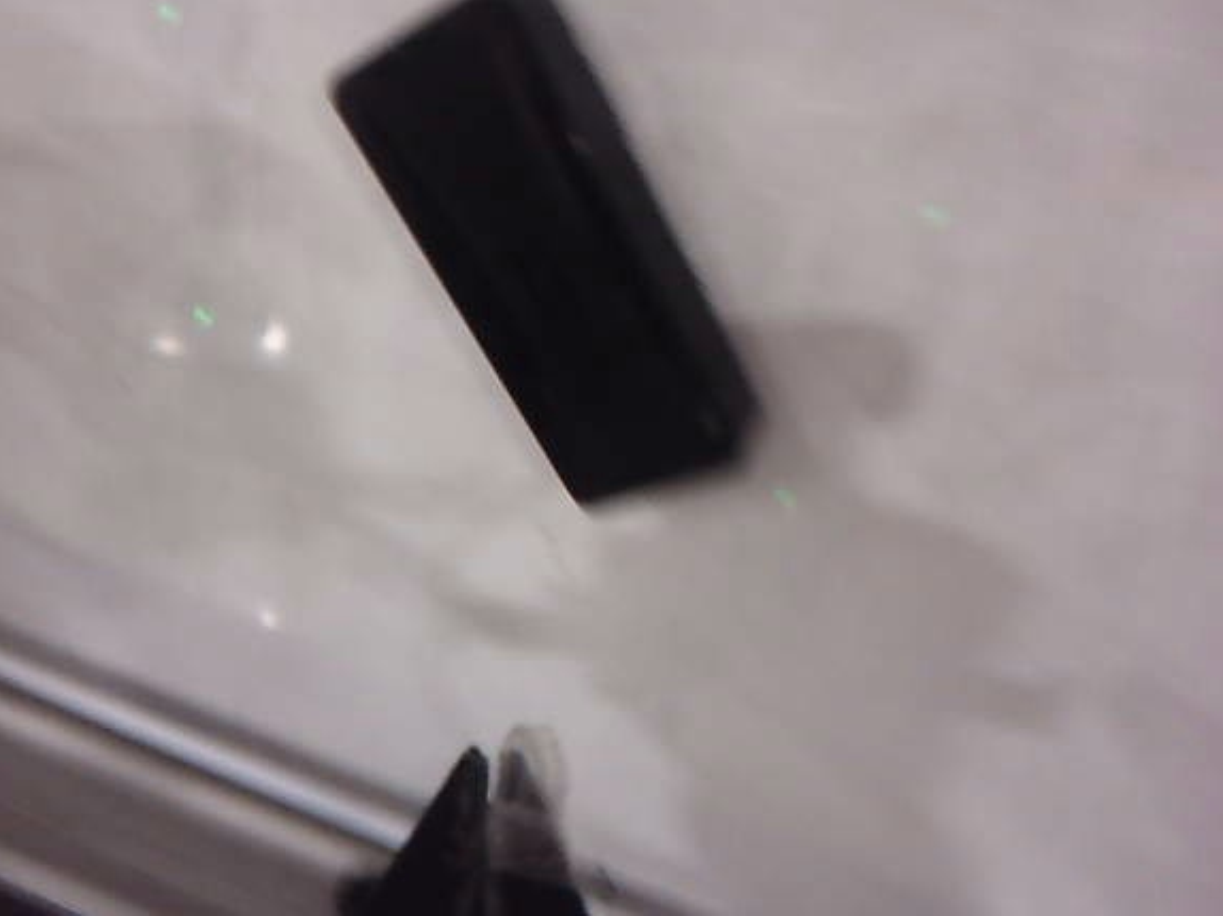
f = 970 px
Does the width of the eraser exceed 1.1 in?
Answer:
Yes
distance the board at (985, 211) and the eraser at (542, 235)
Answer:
About 3.8 in
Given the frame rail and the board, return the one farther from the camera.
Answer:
The frame rail
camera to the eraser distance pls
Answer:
About 8.9 in
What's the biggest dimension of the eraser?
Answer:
About 5.0 in
